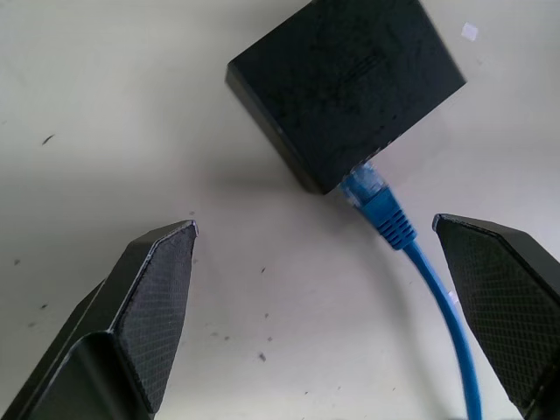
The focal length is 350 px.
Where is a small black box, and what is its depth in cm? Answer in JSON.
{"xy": [346, 74], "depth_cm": 9.8}
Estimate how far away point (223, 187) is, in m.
0.106
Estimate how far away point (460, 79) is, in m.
0.105
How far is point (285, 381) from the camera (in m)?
0.114
